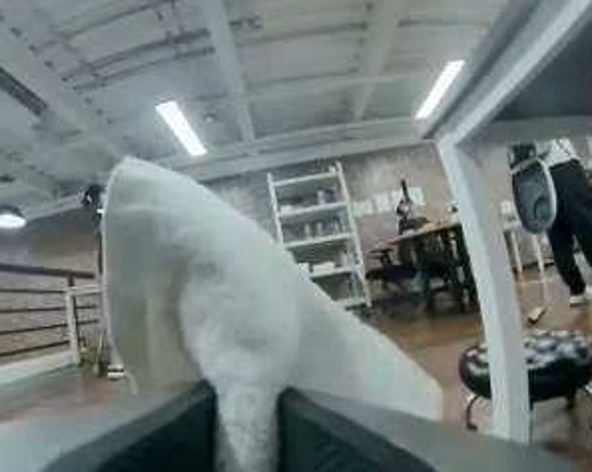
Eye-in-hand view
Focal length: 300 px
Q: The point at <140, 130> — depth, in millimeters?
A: It's roughly 3659 millimeters from the lens.
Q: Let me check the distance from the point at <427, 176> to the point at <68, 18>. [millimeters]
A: Somewhere around 4832 millimeters.
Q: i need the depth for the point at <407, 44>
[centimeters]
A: The depth is 314.3 centimeters.
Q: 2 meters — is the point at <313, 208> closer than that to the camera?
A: No
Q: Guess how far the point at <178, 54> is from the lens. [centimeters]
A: That's 259.3 centimeters.
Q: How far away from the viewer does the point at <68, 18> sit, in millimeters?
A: It's roughly 1752 millimeters from the lens.
